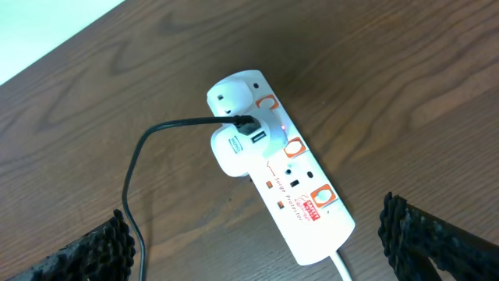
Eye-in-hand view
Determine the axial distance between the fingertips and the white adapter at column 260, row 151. For the fingertips to be even with the white adapter at column 260, row 151, the arm must advance 12.9 centimetres.
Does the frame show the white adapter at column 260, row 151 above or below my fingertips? The white adapter at column 260, row 151 appears above the fingertips in the frame.
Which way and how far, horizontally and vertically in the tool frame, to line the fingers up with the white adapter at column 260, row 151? Aligning the claw with the white adapter at column 260, row 151 in the gripper frame takes 1.1 centimetres right and 3.2 centimetres down.
